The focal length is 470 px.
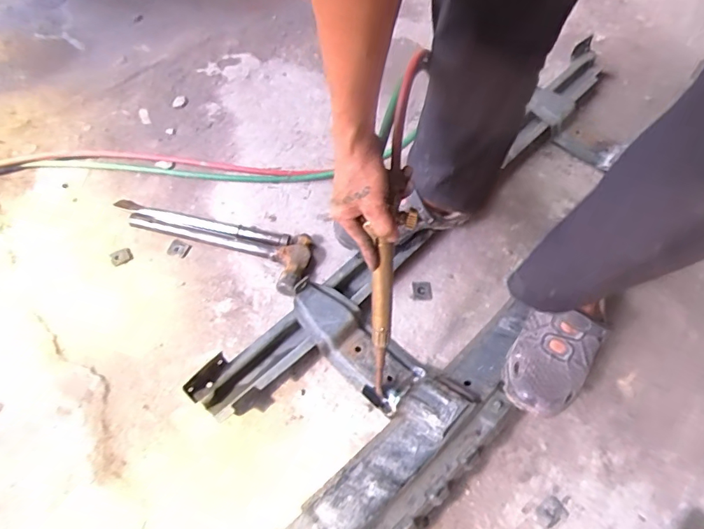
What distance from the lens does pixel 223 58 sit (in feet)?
3.748

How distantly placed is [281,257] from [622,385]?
0.608 m

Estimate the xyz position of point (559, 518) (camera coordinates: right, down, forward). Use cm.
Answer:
(29.4, 36.0, 66.8)

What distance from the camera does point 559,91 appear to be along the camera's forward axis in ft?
3.437

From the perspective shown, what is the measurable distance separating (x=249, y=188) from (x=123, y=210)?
0.798 feet

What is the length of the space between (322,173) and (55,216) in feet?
1.729

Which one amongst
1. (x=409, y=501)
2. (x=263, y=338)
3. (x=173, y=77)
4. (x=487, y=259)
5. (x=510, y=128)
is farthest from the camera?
(x=173, y=77)

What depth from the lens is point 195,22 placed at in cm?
121.9

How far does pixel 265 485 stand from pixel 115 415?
0.866 ft

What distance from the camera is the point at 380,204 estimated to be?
1.653ft

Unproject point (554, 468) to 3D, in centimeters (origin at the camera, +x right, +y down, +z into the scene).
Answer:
(30.2, 30.5, 70.3)

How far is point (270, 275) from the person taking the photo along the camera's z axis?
85.8 cm

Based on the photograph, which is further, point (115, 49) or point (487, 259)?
point (115, 49)

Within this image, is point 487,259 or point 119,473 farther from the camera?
point 487,259

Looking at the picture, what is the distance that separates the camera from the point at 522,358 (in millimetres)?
669

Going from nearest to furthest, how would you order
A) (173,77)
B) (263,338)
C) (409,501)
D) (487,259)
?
(409,501)
(263,338)
(487,259)
(173,77)

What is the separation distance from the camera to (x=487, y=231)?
3.012 feet

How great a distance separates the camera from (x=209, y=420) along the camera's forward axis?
736mm

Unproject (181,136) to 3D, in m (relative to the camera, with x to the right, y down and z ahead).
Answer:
(-0.372, -0.279, 1.028)

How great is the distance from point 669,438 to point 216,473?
69.1cm

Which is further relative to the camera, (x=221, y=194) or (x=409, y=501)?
(x=221, y=194)

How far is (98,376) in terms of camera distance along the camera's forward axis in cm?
76.2

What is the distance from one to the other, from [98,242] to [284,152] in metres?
0.405
